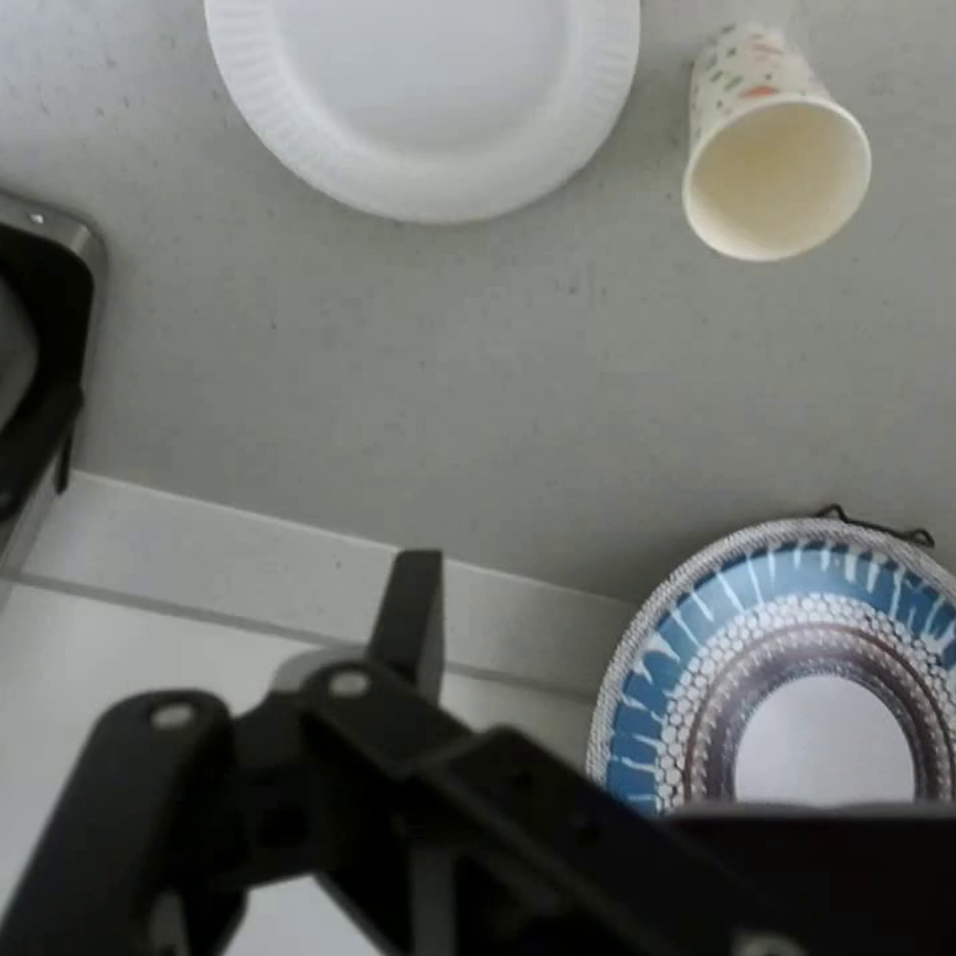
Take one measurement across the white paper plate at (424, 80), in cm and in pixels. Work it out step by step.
True size ≈ 20.5 cm
Edge pixels: (239, 112), (620, 112)
Size in pixels = 620 - 239 = 381 px
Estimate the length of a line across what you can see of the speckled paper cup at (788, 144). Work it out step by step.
True size ≈ 8.3 cm
Edge pixels: (688, 136), (871, 152)
Size in pixels = √((871 - 688)² + (152 - 136)²) = 184 px
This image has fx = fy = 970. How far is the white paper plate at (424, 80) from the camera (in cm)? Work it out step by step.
Distance from the camera = focal length × true size / size in pixels = 970 × 20.5 / 381 = 52.2 cm
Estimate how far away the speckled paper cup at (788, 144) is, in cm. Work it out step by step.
Distance from the camera = focal length × true size / size in pixels = 970 × 8.3 / 184 = 43.8 cm
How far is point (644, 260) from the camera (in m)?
0.616
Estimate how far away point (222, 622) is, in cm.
77.2
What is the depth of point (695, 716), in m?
0.760
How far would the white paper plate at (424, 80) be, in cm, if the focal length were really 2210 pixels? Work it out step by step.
Distance from the camera = focal length × true size / size in pixels = 2210 × 20.5 / 381 = 118.9 cm
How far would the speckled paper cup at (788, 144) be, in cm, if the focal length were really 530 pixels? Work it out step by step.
Distance from the camera = focal length × true size / size in pixels = 530 × 8.3 / 184 = 23.9 cm
